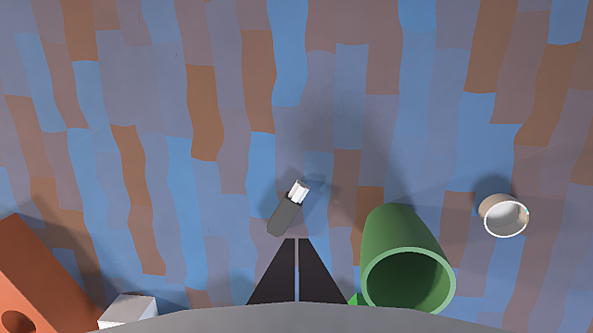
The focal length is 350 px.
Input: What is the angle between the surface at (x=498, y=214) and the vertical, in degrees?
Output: 90
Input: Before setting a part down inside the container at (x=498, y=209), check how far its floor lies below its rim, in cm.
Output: 1
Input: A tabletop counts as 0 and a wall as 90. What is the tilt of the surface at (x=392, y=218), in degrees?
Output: 84
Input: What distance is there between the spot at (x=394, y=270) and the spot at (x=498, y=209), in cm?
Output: 9
